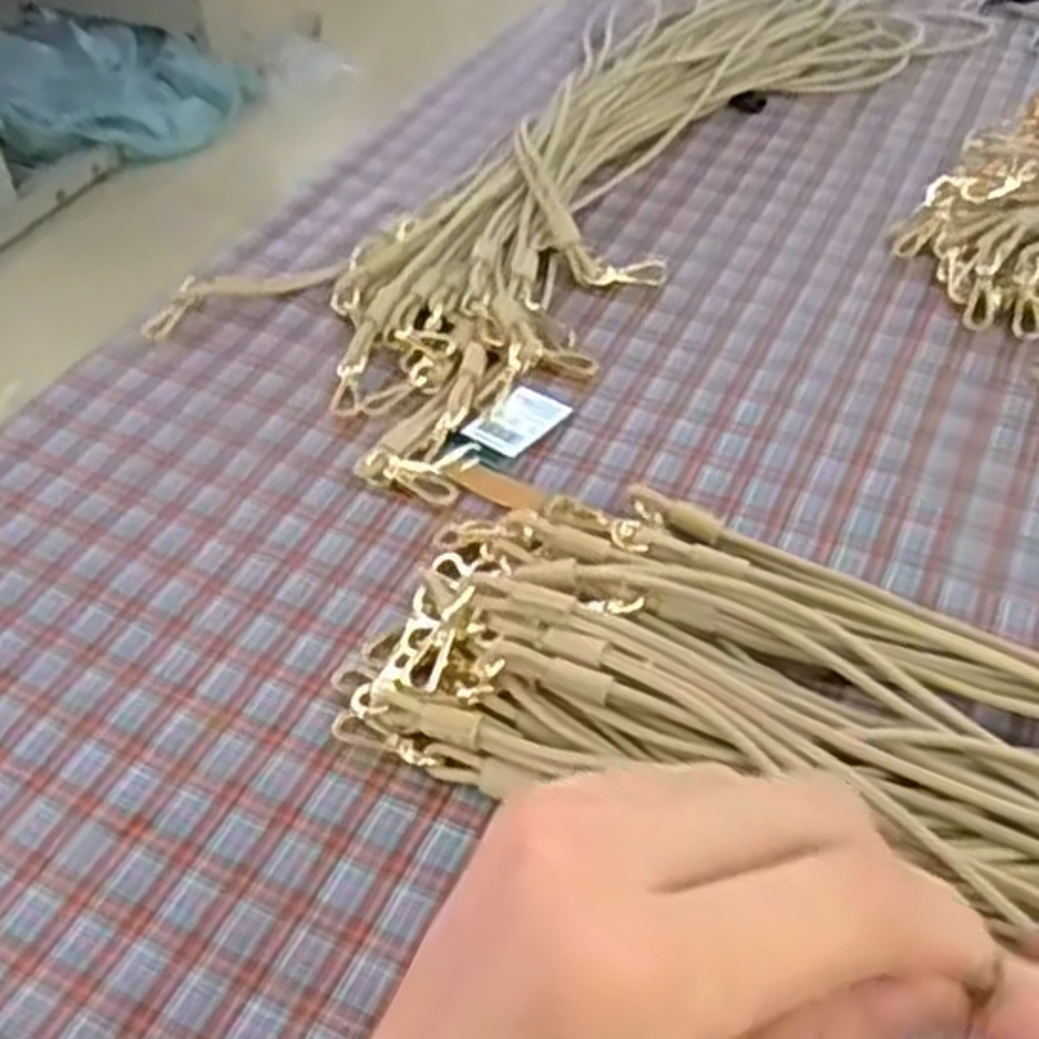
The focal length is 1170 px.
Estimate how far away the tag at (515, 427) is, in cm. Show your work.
Edges: (457, 444), (573, 411)
Actual span ≈ 5.1 cm
Span in pixels = √((573 − 457)² + (444 − 411)²) = 121 px
Distance from the camera = focal length × actual span ÷ span in pixels = 1170 × 5.1 ÷ 121 = 49.3 cm
